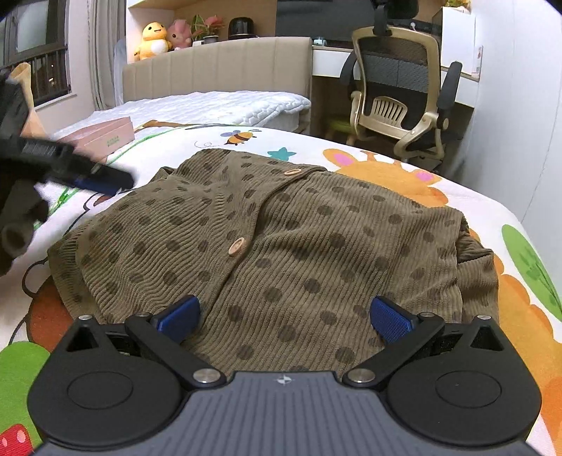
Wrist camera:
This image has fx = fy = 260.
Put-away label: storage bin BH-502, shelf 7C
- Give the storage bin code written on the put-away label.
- BH-502
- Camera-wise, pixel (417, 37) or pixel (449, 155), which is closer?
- That would be pixel (417, 37).
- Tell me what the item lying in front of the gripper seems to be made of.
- It seems to be made of soft woven fabric.
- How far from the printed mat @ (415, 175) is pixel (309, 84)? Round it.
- It comes to 113 cm.
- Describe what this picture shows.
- A dotted garment lies on a colorful printed surface in front of a black gripper with blue pads, with another dark robotic gripper at the left and a bed and office chair behind.
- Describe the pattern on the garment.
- It has darker round dots scattered over a grayish-brown background.
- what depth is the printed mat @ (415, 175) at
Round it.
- Its depth is about 32 cm.
